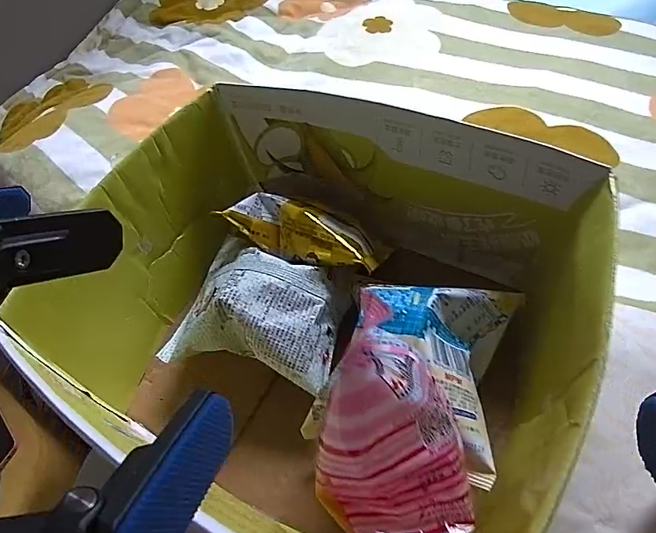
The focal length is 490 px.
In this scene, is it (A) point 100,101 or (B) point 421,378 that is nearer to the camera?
(B) point 421,378

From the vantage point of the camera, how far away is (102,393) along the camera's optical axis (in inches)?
12.40

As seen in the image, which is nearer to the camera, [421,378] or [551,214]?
[421,378]

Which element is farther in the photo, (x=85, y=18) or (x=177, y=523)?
(x=85, y=18)

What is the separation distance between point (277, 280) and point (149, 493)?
0.751 feet

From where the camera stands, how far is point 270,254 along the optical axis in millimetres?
330

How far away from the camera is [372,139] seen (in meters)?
0.33

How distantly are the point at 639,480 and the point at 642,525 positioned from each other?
31 millimetres

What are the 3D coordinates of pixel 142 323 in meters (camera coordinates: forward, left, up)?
(0.351, 0.144, -0.043)

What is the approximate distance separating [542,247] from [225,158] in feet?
0.85

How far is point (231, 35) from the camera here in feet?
3.30

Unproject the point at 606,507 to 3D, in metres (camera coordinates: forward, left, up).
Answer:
(0.230, -0.160, -0.149)

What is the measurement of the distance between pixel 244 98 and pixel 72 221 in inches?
10.14

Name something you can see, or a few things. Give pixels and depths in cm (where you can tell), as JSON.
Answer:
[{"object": "open-topped cardboard box", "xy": [557, 430]}, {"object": "pink striped packet", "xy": [395, 453], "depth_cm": 16.0}]

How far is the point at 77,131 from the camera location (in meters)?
0.75

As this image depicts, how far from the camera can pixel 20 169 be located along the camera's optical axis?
2.291ft

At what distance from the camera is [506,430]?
0.27m

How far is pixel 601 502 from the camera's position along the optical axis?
0.764 ft
